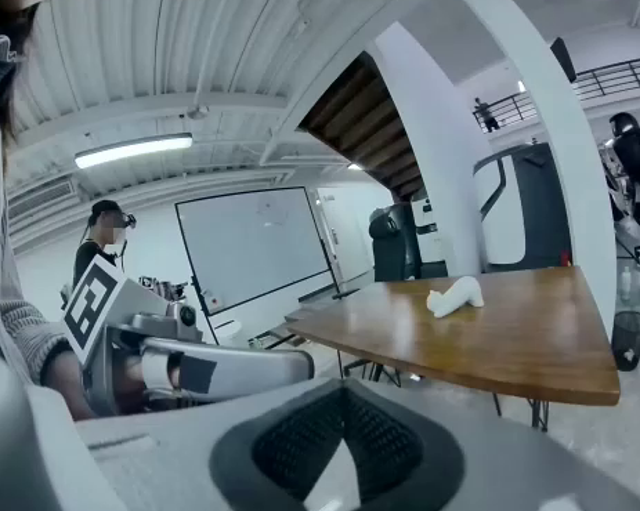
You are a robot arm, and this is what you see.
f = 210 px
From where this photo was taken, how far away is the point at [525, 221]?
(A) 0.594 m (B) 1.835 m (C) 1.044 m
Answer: (C)
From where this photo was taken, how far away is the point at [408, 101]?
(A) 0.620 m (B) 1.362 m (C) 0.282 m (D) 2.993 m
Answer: (B)
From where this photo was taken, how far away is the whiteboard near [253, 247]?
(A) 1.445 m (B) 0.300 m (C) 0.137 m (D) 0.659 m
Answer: (A)
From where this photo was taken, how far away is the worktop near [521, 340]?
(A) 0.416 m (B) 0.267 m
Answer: (B)
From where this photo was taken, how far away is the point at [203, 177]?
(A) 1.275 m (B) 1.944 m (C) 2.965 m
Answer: (C)
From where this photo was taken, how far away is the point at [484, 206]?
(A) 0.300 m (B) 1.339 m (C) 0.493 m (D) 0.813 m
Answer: (B)
